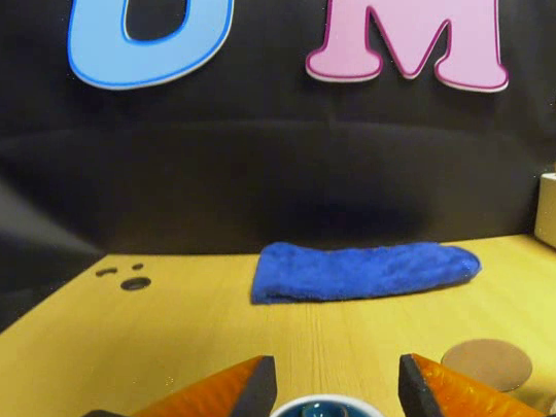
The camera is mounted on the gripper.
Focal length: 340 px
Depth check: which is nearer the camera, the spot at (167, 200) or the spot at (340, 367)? spot at (340, 367)
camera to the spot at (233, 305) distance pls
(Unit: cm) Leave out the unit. 46.4
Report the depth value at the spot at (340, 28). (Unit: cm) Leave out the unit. 42.3
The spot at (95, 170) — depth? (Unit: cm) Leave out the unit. 53.4
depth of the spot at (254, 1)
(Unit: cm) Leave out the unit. 41.1
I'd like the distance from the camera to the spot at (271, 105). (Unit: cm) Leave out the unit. 48.4
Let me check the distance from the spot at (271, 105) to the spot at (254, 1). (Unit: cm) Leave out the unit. 19.3
